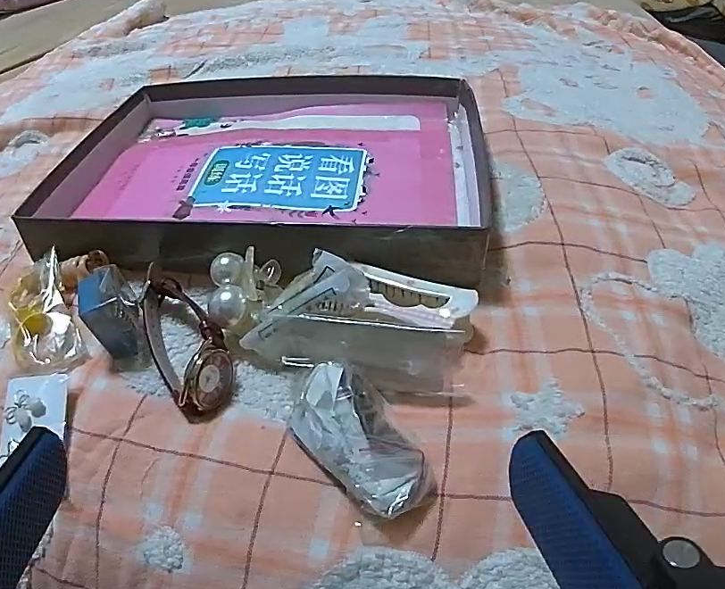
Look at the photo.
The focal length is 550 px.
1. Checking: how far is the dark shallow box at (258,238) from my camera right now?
about 29.5 centimetres
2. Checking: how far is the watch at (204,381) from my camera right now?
about 25.9 centimetres
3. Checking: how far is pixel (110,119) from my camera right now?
about 42.4 centimetres
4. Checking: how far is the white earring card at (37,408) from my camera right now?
about 24.3 centimetres
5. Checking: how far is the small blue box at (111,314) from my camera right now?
about 26.4 centimetres
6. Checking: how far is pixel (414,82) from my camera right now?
about 45.2 centimetres
